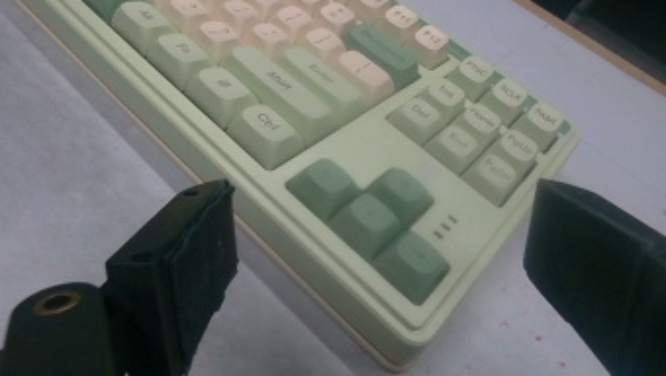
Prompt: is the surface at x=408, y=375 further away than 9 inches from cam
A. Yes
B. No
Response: B.

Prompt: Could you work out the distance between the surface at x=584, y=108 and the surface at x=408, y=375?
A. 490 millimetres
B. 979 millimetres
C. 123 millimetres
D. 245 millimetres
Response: D.

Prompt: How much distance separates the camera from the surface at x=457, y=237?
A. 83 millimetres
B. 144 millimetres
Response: B.

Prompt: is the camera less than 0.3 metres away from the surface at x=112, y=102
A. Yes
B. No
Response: A.

